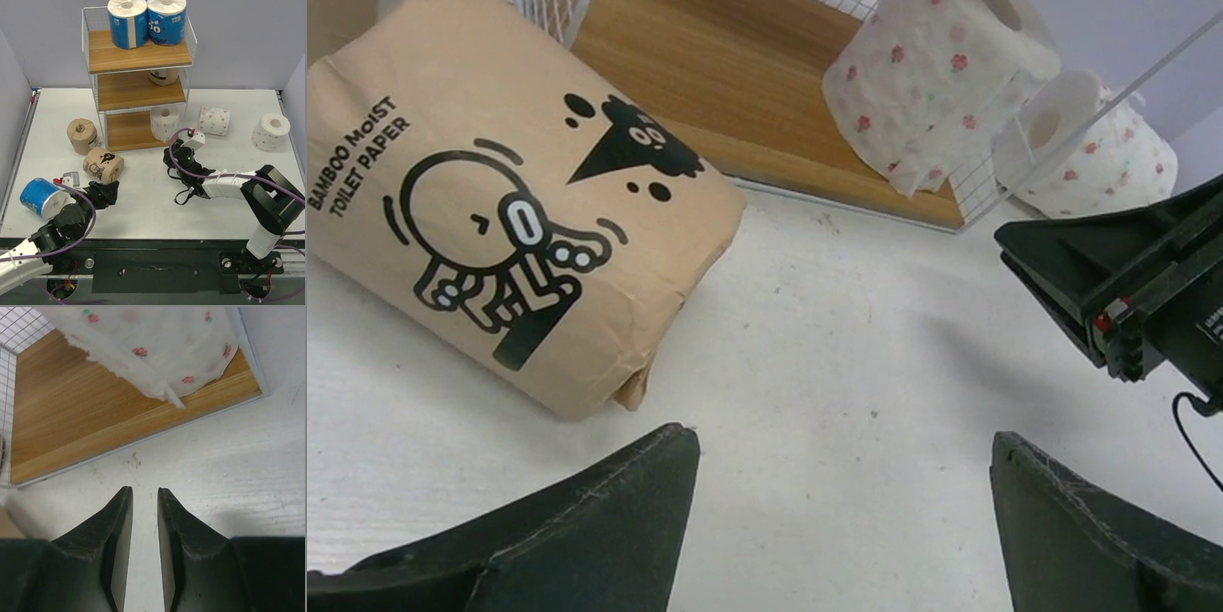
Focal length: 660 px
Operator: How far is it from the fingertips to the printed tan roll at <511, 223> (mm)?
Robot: 119 millimetres away.
